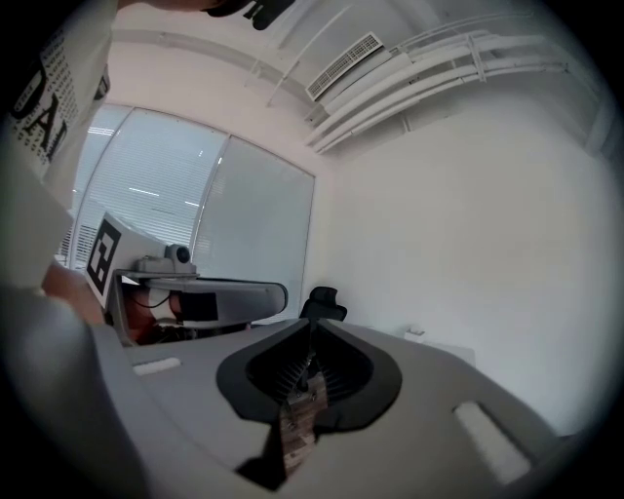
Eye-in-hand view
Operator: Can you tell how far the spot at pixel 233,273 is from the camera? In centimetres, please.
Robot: It's roughly 117.7 cm from the lens.
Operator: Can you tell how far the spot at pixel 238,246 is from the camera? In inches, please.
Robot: Depth: 47.7 in.
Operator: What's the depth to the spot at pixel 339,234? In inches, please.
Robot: Around 67.4 in.
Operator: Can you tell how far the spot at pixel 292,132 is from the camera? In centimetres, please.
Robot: The camera is 157.8 cm from the spot at pixel 292,132.
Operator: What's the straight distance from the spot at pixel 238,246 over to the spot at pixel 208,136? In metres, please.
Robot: I'd say 1.110 m.
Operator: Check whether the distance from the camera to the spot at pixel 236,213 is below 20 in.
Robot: no
